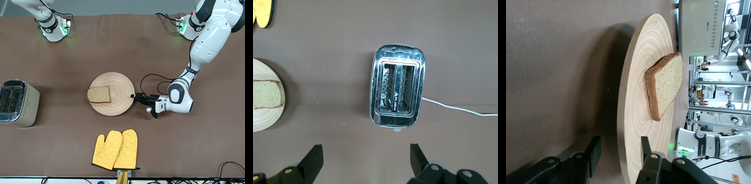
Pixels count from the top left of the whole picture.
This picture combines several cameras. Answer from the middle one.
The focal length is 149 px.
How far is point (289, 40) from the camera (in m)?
0.58
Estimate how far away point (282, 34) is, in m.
0.57
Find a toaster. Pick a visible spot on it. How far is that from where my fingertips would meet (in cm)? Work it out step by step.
Where the fingertips would meet: pixel (366, 146), depth ≈ 16.4 cm
Toaster: pixel (397, 91), depth ≈ 43.5 cm
Ahead = object depth - fingertip depth = 43.5 - 16.4 = 27.1 cm
Right of the fingertips ≈ 7.4 cm
Down from the fingertips ≈ -6.4 cm
Total distance = √(ahead² + right² + down²) = √(27.1² + 7.4² + (-6.4)²) = 28.8 cm
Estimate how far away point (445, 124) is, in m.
0.64
